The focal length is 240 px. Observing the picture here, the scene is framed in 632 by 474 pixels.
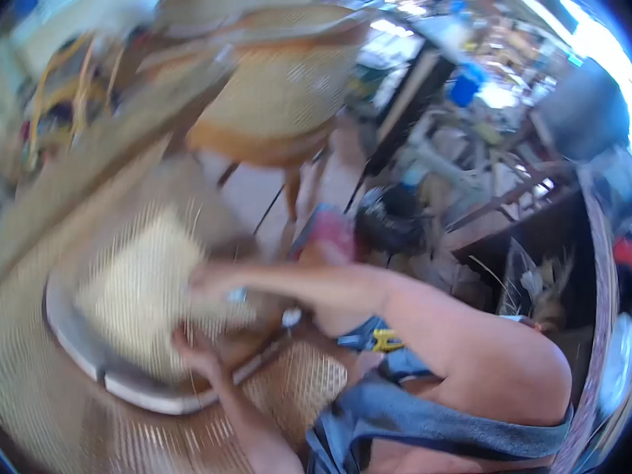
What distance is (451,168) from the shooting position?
101.1 cm

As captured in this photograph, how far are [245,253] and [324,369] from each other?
0.31 meters

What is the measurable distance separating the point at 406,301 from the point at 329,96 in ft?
1.81

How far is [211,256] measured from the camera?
48.3 centimetres

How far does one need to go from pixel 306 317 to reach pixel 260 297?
139 mm

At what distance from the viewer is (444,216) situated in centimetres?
108.8

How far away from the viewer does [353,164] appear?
1.46 meters

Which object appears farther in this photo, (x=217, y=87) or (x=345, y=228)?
(x=345, y=228)

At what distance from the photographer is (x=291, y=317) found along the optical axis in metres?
0.61

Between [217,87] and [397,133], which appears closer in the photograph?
[217,87]

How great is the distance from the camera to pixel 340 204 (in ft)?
3.95

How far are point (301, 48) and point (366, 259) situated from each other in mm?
907

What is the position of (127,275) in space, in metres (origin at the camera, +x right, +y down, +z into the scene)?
(-0.381, 0.078, 0.378)

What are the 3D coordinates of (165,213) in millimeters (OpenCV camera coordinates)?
(-292, -46, 405)

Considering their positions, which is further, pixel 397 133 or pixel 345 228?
pixel 345 228

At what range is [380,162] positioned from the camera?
110.8cm

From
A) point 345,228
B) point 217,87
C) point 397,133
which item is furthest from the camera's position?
point 345,228

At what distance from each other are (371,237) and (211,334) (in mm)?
763

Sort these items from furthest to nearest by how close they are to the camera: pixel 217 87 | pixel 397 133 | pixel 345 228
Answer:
1. pixel 345 228
2. pixel 397 133
3. pixel 217 87

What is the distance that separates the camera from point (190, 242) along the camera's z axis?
444 millimetres

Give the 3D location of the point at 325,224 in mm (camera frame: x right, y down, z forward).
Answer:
(42, -58, 1082)

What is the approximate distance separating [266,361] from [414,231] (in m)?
0.76

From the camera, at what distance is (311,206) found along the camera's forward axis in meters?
1.11
